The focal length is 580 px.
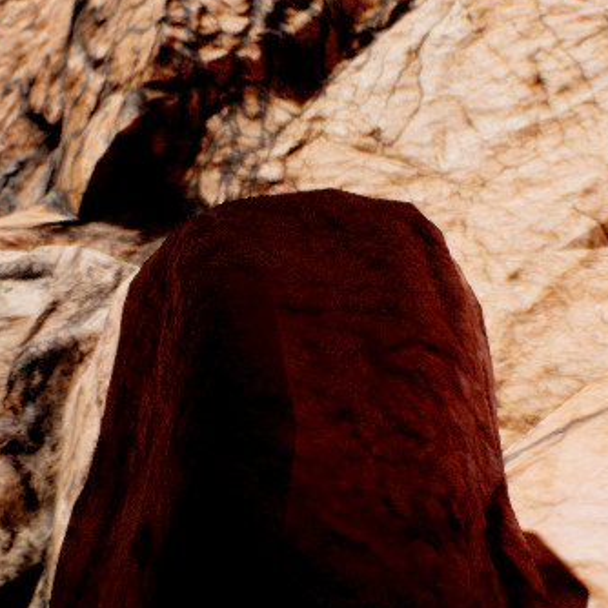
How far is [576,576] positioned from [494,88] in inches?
588

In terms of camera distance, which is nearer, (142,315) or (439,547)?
(439,547)

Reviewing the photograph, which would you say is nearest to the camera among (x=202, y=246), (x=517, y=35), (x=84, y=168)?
(x=202, y=246)

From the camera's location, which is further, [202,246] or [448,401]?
[202,246]

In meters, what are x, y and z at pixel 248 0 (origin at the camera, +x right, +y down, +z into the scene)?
(-1.50, -8.38, 18.36)

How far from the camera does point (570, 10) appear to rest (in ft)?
59.2

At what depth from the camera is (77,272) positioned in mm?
6303

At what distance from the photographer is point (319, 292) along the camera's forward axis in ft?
8.18

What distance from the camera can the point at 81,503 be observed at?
12.4 feet

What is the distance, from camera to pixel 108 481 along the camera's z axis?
3.48m

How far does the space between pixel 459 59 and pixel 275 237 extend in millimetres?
16789

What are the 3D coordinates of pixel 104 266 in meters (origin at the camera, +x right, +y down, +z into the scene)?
(-2.06, -0.32, 6.32)

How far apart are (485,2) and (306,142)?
7628 millimetres

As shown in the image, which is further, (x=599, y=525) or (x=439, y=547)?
(x=599, y=525)

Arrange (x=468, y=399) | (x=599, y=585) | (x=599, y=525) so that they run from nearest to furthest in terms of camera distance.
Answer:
(x=468, y=399) → (x=599, y=585) → (x=599, y=525)

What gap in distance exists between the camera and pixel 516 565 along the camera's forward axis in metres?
1.98

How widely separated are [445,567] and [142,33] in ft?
60.8

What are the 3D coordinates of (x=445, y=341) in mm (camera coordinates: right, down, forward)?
(585, 170, 2373)

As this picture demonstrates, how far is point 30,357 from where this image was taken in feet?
17.1

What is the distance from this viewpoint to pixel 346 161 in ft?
51.3

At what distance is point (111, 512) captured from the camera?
3101mm

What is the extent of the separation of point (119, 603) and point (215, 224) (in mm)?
1734

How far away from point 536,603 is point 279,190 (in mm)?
13425
